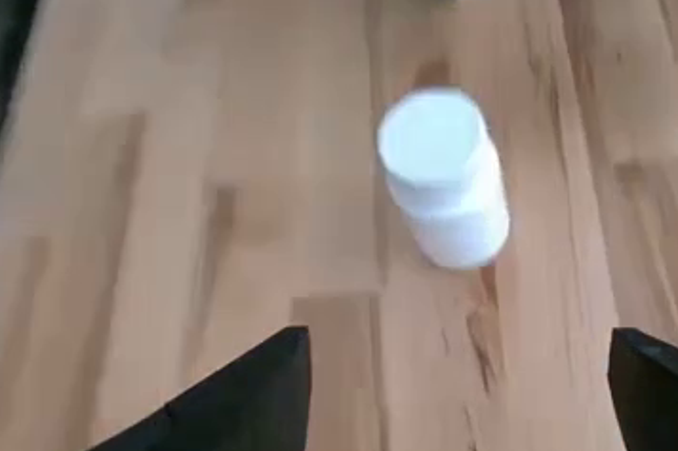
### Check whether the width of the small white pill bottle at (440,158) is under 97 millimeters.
yep

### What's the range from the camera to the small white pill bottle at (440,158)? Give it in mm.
199 millimeters

